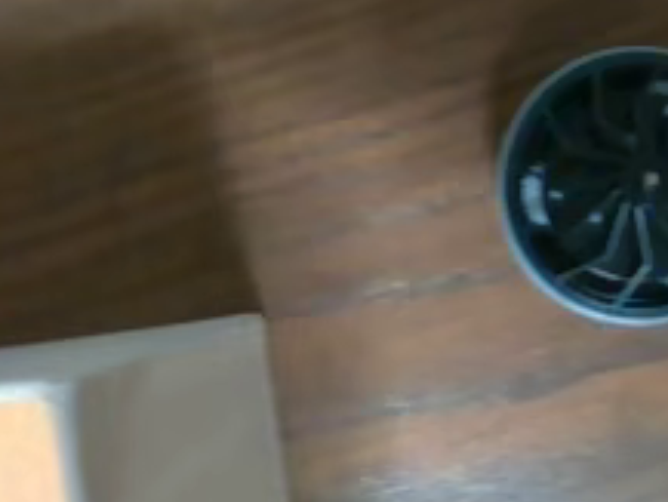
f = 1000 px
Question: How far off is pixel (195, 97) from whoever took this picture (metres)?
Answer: 0.219 metres.

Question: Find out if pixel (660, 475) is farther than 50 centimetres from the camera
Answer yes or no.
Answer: No.

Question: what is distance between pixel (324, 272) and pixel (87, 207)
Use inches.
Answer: 2.1 inches.

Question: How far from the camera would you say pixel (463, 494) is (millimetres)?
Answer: 210 millimetres.

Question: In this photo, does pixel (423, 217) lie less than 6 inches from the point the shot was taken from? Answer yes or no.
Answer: No.

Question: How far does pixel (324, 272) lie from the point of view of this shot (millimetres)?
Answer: 215 millimetres.

